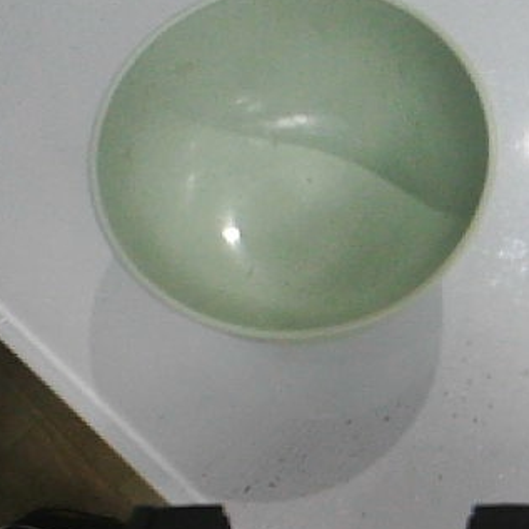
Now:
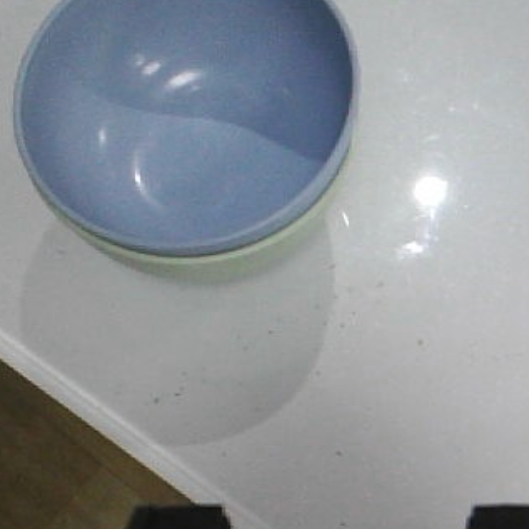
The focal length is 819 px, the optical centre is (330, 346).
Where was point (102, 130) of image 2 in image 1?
[192, 168]
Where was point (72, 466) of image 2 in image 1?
hidden
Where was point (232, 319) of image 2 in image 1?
[326, 400]
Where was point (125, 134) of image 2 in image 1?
[219, 170]
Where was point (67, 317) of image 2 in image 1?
[140, 380]
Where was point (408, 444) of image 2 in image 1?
out of view
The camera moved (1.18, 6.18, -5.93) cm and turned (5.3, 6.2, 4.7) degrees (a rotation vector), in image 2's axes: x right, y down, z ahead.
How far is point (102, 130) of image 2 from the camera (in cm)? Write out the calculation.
In image 1: (192, 168)
Lens distortion: small
With the camera's turn undone = (192, 168) rotated by (-5.3, -6.2, -4.7) degrees = (90, 258)
Disparity in y = 258 − 130 = 128 px
Pixels from centre = 258 − 346 = -88 px
Depth = (focal length × move down − pixels from centre × move ahead) ÷ disparity = (819 × 6.18 − (-88) × (-5.93)) ÷ 128 = (5061.42 − 521.84) ÷ 128 = 4539.58 ÷ 128 = 35.5 cm
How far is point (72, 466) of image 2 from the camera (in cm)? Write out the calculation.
In image 1: hidden, so can't triangulate
Depth by eye ≈ 120.1 cm
